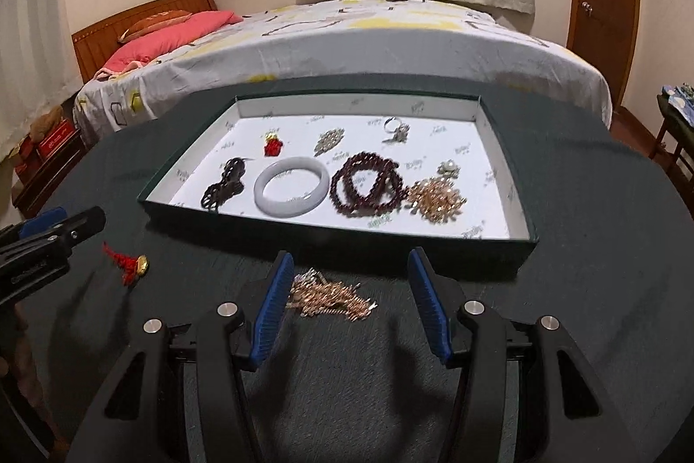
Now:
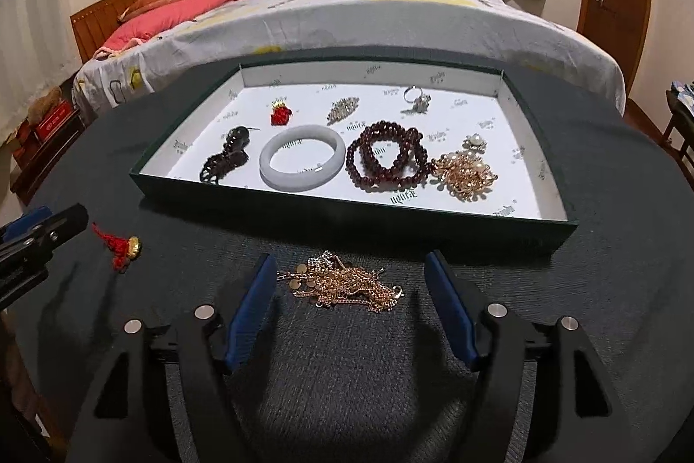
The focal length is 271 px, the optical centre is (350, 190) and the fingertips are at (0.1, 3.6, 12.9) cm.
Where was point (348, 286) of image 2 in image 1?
[328, 298]
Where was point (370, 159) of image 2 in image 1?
[350, 188]
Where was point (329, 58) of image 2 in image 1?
[317, 91]
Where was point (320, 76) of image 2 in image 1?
[309, 107]
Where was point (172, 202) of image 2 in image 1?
[175, 226]
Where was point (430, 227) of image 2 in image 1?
[402, 248]
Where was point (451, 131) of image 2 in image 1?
[428, 158]
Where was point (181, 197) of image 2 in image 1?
[184, 223]
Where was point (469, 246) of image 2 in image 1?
[436, 264]
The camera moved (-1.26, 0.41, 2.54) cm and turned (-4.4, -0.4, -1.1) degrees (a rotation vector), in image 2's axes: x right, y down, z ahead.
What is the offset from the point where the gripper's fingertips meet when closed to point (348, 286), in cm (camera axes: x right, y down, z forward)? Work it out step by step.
Match in image 1: (328, 298)
Lens distortion: too large to triangulate
Estimated depth: about 13.8 cm
Right of the camera: about -0.1 cm
Down from the camera: about 5.1 cm
From the fingertips = (right, down, depth) - fingertips = (-0.1, 5.1, 13.8) - (0.1, 3.6, 12.9) = (-0.2, 1.5, 0.9) cm
If I closed now, would that point be between the fingertips? maybe
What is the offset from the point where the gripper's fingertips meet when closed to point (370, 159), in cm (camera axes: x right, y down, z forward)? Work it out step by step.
Match in image 1: (350, 188)
Lens distortion: small
With the camera's turn undone = (350, 188) rotated by (4.4, 0.4, 1.1) degrees = (352, 167)
Disparity in x = 352 - 370 = -18 px
Pixels from centre = 352 - 350 = 2 px
Depth = (focal length * move right - pixels from centre * move ahead) / disparity = (271 * (-1.26) - 2 * 2.54) / (-18) = (-341.46 - 5.08) / (-18) = -346.54 / (-18) = 19.3 cm
Right of the camera = (x - centre x) * depth / focal length = (370 - 350) * 19.3 / 271 = 1.4 cm
Down from the camera = (y - centre y) * depth / focal length = (159 - 190) * 19.3 / 271 = -2.2 cm
From the fingertips = (right, down, depth) - fingertips = (1.4, -2.2, 19.3) - (0.1, 3.6, 12.9) = (1.3, -5.8, 6.4) cm
If I closed now, would that point be between the fingertips? no
